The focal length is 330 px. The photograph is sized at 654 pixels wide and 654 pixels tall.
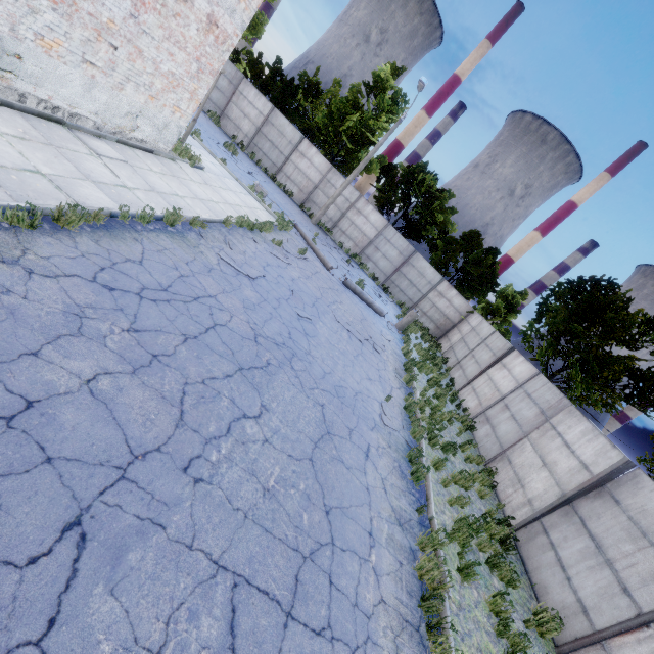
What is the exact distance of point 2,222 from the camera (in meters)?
4.51

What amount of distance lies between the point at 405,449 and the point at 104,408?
6951 millimetres

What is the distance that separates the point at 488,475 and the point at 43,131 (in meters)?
15.7

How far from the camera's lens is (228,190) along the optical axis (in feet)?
45.3

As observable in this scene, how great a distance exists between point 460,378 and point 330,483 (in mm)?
15026

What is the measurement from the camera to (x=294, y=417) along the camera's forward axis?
609cm

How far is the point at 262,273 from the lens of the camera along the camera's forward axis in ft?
32.0

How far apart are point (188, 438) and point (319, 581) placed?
95.8 inches

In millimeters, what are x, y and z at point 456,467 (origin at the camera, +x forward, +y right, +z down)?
(10102, 3993, 4341)

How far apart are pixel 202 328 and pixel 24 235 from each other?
2.77 m

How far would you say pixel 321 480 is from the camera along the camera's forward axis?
213 inches

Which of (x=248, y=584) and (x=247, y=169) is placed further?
(x=247, y=169)

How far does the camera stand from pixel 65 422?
10.9ft

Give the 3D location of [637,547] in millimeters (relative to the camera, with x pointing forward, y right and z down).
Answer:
(7086, 6721, 4772)

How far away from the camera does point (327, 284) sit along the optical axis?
14.5 m

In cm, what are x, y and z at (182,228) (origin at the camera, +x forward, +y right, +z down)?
(827, -366, -249)

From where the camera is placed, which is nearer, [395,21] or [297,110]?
[297,110]

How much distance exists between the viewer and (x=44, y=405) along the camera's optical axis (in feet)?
10.8

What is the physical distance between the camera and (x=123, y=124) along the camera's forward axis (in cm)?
906

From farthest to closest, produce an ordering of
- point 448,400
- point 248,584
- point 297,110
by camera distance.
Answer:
point 297,110, point 448,400, point 248,584

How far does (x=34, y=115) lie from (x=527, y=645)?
14183 mm

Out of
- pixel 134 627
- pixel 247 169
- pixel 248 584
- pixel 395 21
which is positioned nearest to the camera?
pixel 134 627

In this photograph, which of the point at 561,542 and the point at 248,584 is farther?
the point at 561,542
